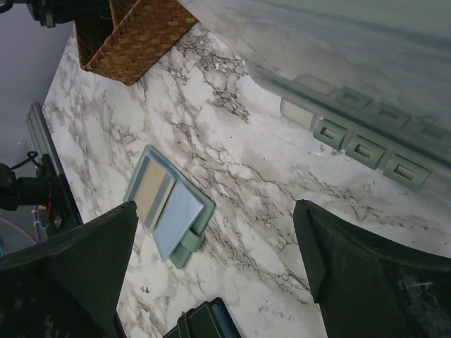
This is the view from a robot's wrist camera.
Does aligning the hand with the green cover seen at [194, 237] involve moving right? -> No.
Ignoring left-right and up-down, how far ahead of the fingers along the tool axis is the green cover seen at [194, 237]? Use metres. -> 0.073 metres.
